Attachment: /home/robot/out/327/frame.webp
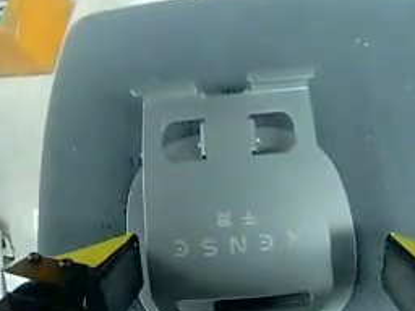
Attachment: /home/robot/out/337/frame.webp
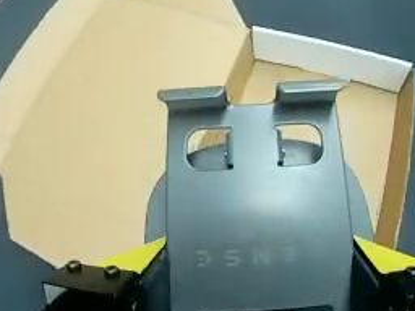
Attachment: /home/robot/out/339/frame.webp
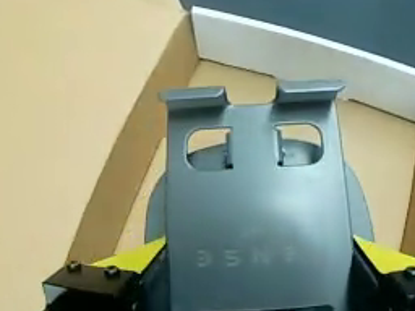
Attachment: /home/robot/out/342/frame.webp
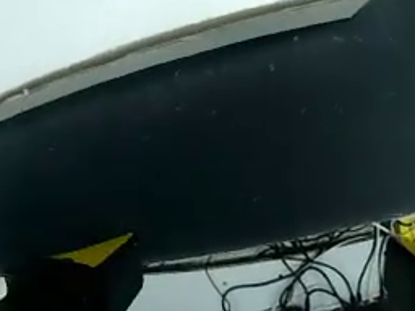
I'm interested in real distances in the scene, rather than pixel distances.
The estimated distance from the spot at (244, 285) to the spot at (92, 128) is 776 mm.
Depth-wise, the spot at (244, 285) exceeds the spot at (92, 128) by 680 mm.
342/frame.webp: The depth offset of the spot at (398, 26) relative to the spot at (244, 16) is 30 mm.
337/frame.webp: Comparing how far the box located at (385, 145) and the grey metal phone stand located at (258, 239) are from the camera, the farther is the box.
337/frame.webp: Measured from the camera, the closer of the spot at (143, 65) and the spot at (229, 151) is the spot at (229, 151).
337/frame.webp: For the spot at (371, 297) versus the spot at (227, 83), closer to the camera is the spot at (371, 297).
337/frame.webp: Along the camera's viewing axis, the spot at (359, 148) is 260 mm out.
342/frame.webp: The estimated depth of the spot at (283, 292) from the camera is 810 mm.
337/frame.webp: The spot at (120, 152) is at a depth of 231 mm.
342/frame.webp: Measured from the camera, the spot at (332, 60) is 133 mm away.
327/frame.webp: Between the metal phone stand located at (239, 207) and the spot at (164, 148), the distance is 35 mm.
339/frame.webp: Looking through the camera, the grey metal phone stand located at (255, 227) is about 108 mm away.
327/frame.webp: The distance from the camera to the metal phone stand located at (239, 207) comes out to 114 mm.
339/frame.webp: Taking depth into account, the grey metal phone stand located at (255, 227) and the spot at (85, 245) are 76 mm apart.
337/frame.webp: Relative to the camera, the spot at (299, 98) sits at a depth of 113 mm.
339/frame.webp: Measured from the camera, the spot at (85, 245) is 137 mm away.
